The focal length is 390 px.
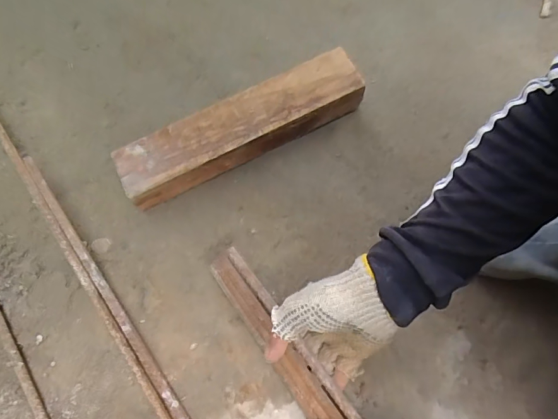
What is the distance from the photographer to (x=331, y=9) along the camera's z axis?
0.648m

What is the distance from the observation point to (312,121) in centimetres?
53.9

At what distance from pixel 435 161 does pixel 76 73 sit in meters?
0.570

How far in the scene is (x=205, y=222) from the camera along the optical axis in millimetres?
523

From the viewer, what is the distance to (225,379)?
45.9cm

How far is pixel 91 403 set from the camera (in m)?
0.452

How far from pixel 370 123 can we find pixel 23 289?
0.521 metres

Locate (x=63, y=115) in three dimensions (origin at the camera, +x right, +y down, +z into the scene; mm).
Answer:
(-328, -142, 593)

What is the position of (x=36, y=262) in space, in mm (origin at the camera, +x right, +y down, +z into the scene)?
(-325, 71, 522)

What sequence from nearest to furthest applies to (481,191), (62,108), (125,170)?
(481,191)
(125,170)
(62,108)

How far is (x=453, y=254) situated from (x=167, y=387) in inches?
13.27

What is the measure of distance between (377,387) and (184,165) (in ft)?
1.178

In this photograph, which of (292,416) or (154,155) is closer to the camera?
(292,416)

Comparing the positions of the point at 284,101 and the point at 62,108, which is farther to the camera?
the point at 62,108

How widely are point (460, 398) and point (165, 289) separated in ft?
1.249

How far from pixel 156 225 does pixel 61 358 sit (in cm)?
19.2

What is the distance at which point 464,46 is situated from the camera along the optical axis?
2.130 ft

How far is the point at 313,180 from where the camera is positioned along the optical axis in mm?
548

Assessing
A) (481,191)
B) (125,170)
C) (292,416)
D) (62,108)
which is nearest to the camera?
(481,191)

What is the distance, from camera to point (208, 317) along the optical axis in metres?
0.482

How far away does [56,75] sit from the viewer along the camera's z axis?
0.612 m

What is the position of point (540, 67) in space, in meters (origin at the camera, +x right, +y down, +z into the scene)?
(0.436, -0.238, 0.651)

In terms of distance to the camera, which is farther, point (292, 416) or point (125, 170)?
point (125, 170)
